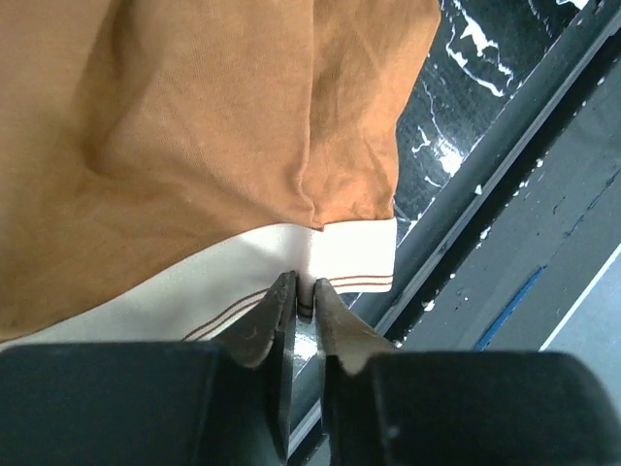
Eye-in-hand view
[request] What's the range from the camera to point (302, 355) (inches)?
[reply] 7.1in
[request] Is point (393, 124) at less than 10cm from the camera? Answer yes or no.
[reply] no
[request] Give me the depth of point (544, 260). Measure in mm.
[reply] 235mm
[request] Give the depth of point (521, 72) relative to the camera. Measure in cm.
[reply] 18.2cm
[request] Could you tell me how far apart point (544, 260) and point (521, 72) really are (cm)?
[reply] 11.7cm
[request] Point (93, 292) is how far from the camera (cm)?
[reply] 12.2cm
